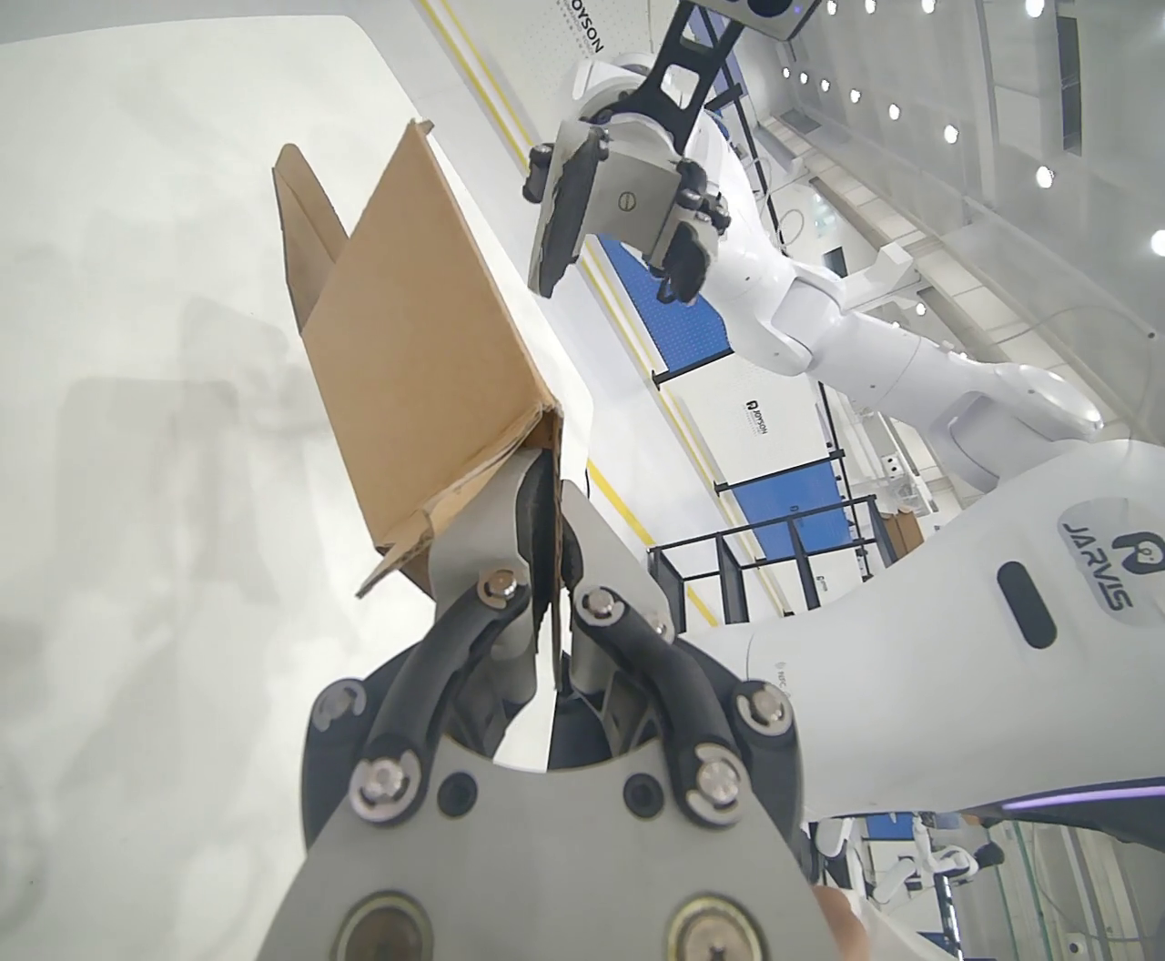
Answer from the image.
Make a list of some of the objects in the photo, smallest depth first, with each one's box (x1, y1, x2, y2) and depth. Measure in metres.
- black metal rack: [649, 495, 898, 632]; 2.130 m
- white partition panel: [445, 0, 674, 139]; 2.215 m
- blue partition panel: [599, 236, 729, 369]; 3.300 m
- white partition panel: [667, 356, 828, 483]; 3.628 m
- blue partition panel: [733, 463, 852, 560]; 3.735 m

